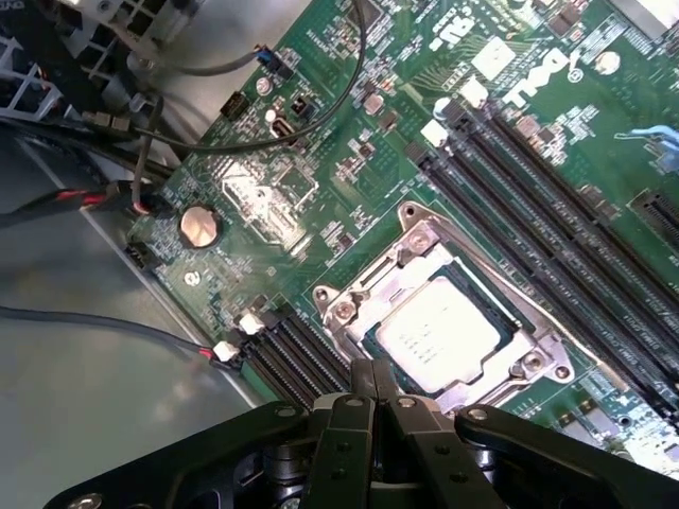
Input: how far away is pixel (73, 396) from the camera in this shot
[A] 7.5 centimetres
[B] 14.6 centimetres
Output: B
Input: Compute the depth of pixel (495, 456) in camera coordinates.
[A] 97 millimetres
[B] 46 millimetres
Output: A
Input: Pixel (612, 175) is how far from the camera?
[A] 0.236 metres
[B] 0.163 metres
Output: B
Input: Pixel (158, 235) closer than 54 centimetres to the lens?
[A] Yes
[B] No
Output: A
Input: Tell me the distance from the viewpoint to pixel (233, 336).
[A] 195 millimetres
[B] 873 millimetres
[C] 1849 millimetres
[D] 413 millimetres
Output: A
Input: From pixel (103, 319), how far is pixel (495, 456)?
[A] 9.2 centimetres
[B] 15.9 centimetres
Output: B
